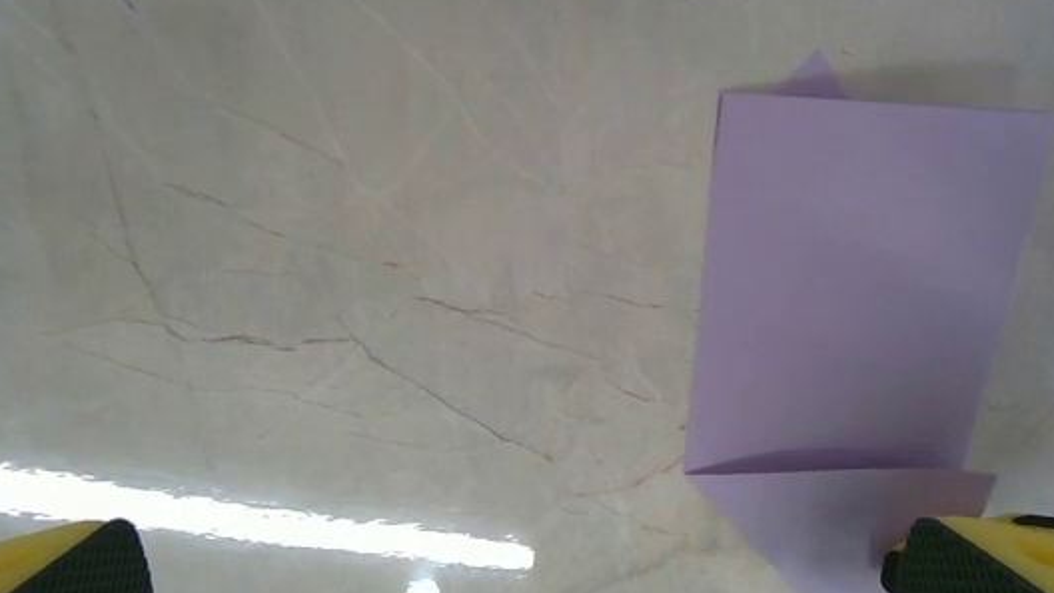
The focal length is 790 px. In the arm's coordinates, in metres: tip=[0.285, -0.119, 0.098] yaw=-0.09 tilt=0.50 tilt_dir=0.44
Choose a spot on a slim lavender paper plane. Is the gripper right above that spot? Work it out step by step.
Slim lavender paper plane: pixel (869, 222)
Where the gripper would land: (352, 361)
Gap right in the image: about 0.144 m
Gap up in the image: about 0.020 m
Image right, in the arm's axes = (cos(yaw), sin(yaw)) = (cos(-0.09), sin(-0.09)) = (0.996, -0.090)
Image up, in the arm's axes = (-sin(yaw), cos(yaw)) = (0.090, 0.996)
Move = gap right * image right + gap up * image up = 0.144 * (0.996, -0.090) + 0.020 * (0.090, 0.996) = (0.145, 0.007) m
Target = tip + move = (0.285, -0.119) + (0.145, 0.007) = (0.430, -0.112) m
Length of the move = sqrt(0.145^2 + 0.007^2) = 0.145 m
Lined up (within 0.02 m)? 0.145 >= 0.02, so no
